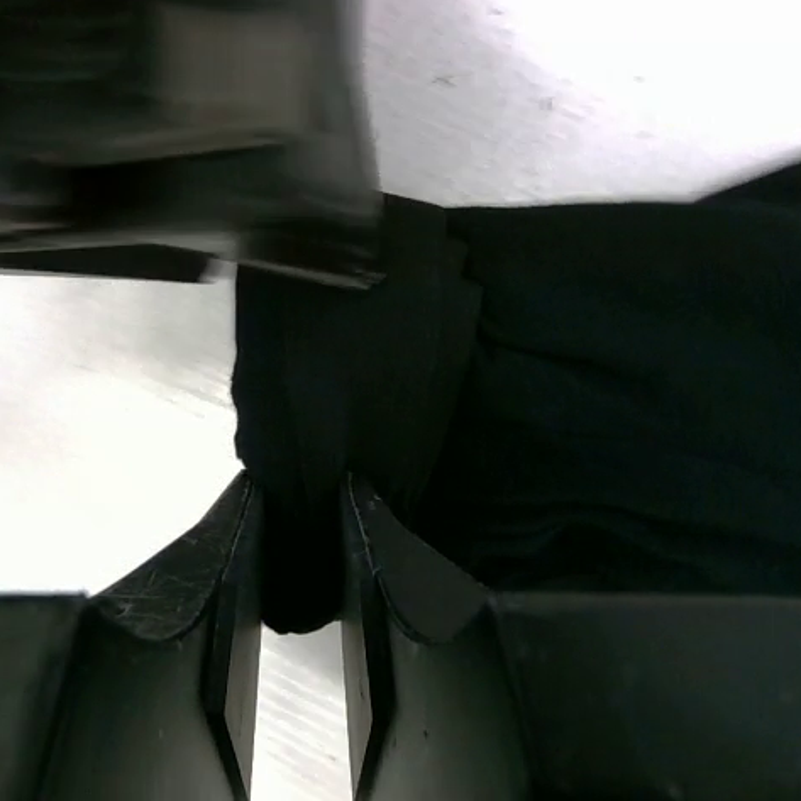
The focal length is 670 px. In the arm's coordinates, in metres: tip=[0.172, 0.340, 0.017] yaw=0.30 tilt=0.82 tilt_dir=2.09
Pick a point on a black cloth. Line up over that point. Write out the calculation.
Black cloth: pixel (649, 436)
Where the gripper would land: (291, 476)
Offset right in the image ≈ 0.079 m
Offset up in the image ≈ 0.010 m
Image right, in the arm's axes = (cos(yaw), sin(yaw)) = (cos(0.30), sin(0.30)) = (0.955, 0.296)
Image up, in the arm's axes = (-sin(yaw), cos(yaw)) = (-0.296, 0.955)
Move = offset right × image right + offset up × image up = 0.079 × (0.955, 0.296) + 0.010 × (-0.296, 0.955) = (0.072, 0.033) m
Target = tip + move = (0.172, 0.340) + (0.072, 0.033) = (0.244, 0.373) m
Length of the move = √(0.072² + 0.033²) = 0.079 m
Lined up before the move (within 0.02 m)? 0.079 ≥ 0.02, so no
